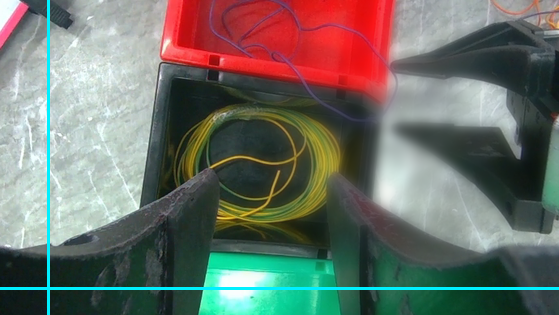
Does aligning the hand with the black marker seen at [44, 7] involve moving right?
No.
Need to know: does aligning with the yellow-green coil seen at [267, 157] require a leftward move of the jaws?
Yes.
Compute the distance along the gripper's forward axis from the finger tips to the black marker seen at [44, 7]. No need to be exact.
I'd say 15cm.
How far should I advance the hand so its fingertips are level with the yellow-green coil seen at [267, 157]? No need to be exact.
I'd say 10cm.
